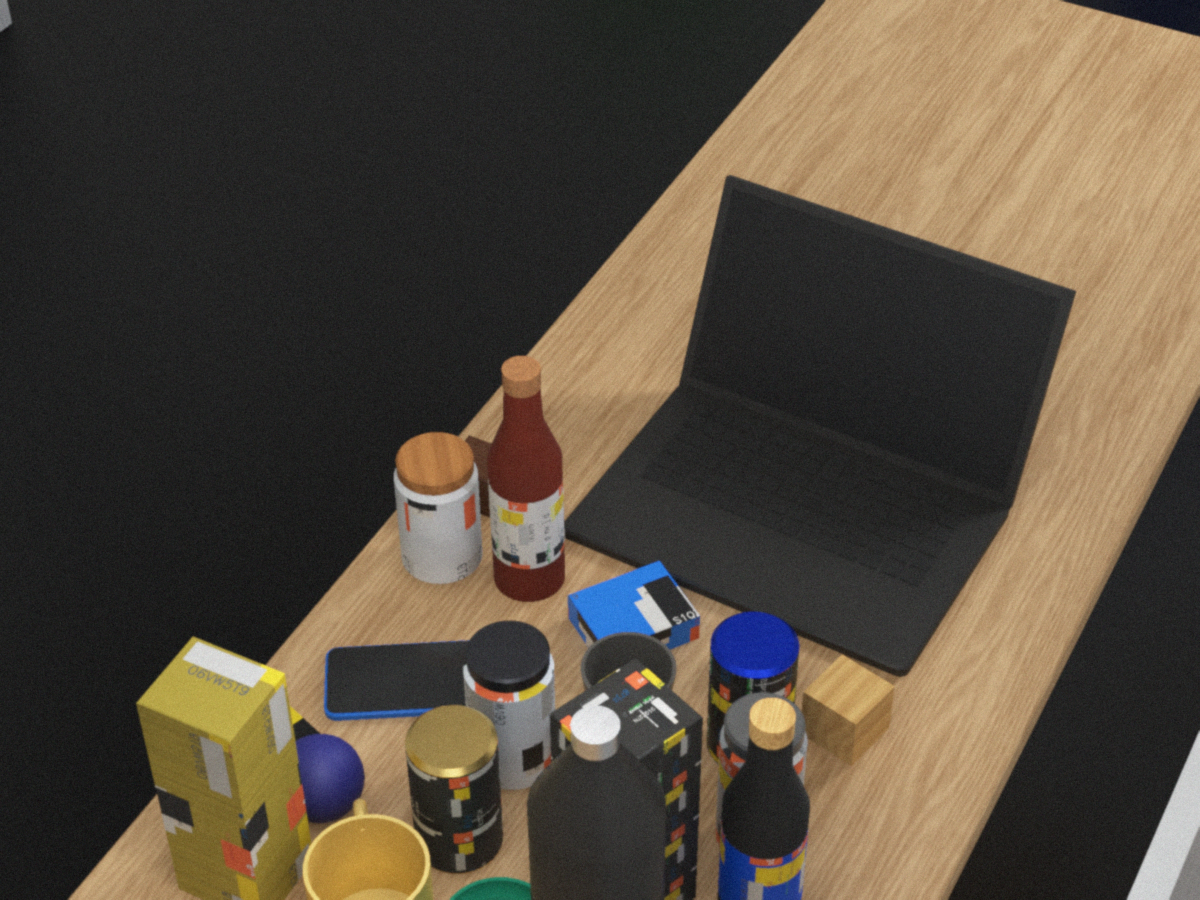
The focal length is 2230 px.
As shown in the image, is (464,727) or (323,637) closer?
(464,727)

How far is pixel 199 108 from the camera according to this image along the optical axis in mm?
3675

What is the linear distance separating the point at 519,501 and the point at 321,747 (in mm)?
257

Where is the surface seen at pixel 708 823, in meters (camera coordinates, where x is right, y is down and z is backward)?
(0.082, 0.282, -1.682)

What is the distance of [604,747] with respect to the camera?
134.4 centimetres

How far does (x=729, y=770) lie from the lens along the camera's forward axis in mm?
1586

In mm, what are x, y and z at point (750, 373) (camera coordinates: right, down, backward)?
(134, -68, -1991)

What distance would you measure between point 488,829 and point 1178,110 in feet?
3.91

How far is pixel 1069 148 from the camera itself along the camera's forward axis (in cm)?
230.8

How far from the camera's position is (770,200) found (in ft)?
6.36

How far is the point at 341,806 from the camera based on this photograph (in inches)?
65.03

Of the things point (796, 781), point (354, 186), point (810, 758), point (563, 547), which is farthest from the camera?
point (354, 186)

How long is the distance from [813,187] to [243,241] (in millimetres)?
1385

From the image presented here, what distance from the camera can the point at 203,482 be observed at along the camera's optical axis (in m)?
3.03

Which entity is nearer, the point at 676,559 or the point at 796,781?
the point at 796,781

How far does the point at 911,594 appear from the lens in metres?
1.83

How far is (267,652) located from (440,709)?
124.0 centimetres
